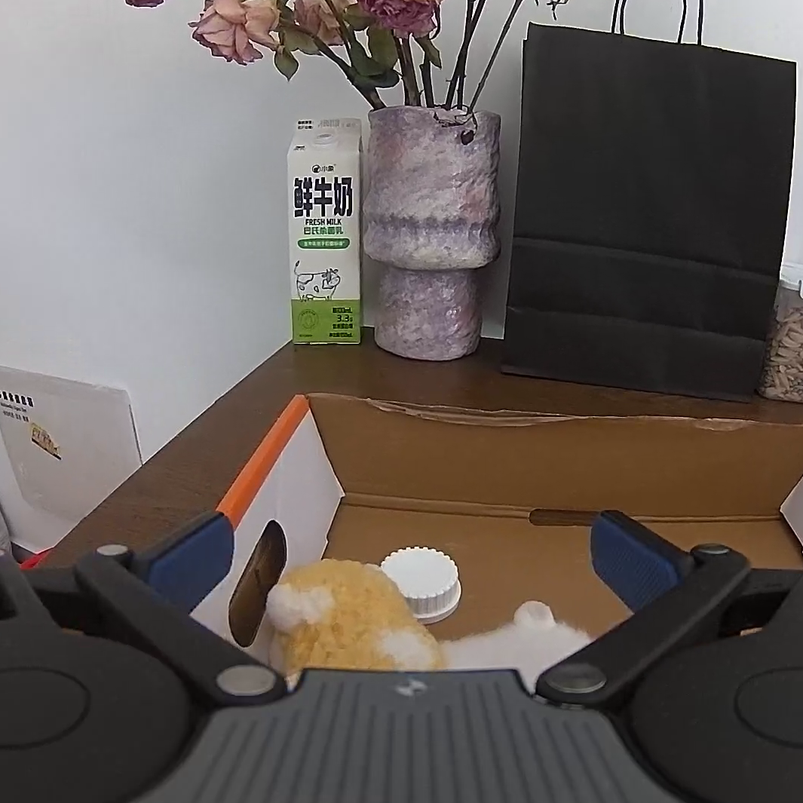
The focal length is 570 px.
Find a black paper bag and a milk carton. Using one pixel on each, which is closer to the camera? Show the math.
Black paper bag: at (654, 153), depth ≈ 43.9 cm
Milk carton: at (323, 156), depth ≈ 52.2 cm
Depths: 43.9 < 52.2
Closer to the camera: black paper bag
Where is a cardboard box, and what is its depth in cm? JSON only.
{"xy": [348, 479], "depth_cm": 33.1}
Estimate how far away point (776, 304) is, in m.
0.461
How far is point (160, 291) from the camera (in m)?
0.741
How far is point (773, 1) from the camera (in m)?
0.420
